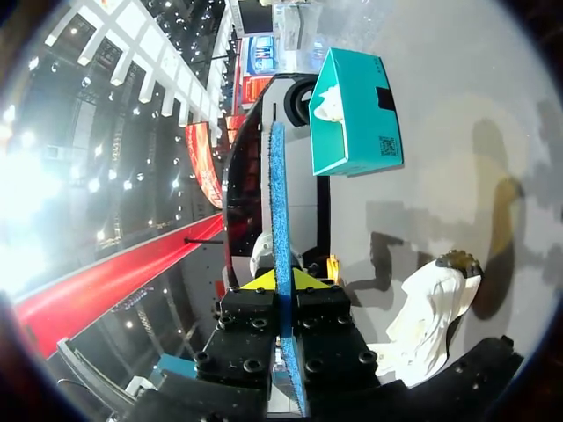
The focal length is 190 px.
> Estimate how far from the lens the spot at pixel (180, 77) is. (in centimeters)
508.4
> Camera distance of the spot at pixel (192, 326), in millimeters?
5791
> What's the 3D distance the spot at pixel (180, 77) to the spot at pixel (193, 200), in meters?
4.874
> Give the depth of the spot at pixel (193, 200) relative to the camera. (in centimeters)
644.7
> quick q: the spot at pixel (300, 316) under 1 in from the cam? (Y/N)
N
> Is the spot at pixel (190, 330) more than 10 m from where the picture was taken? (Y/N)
N
